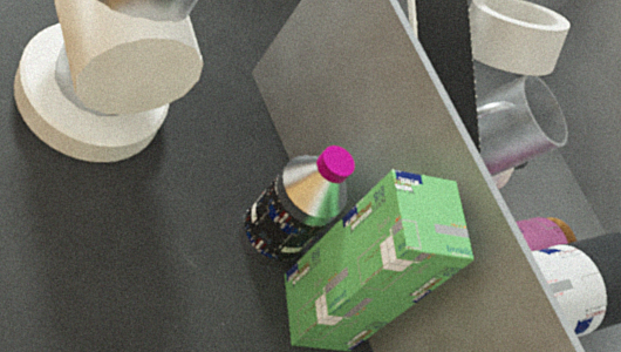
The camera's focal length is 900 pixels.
Operator: Given point [537, 116] and point [416, 346], return the one farther from the camera.
Robot: Farther: point [537, 116]
Operator: Given the box at pixel [377, 262] and the mug at pixel [517, 126], return the one farther from the camera.
Robot: Farther: the mug
Operator: Given point [232, 120] and point [466, 312], return the one farther from the camera.
Robot: Farther: point [232, 120]
